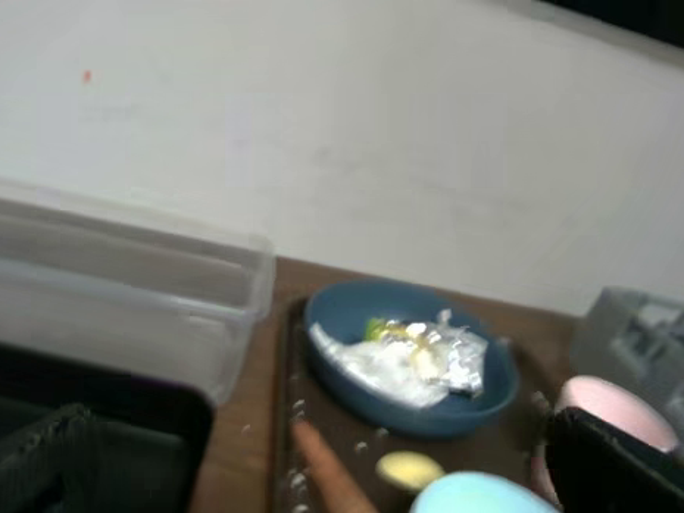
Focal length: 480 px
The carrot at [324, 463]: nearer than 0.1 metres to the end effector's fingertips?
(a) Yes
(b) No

(b)

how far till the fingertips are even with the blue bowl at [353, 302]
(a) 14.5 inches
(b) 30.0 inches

(a)

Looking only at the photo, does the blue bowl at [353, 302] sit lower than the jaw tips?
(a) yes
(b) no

(b)

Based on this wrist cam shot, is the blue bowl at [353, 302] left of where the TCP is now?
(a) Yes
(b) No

(b)

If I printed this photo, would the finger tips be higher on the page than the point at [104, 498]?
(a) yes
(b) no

(a)

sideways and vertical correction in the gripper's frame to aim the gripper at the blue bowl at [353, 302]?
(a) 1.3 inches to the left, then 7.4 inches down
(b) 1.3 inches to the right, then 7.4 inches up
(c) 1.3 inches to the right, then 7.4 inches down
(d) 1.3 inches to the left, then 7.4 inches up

(c)

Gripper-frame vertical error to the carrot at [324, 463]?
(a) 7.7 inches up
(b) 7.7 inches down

(b)

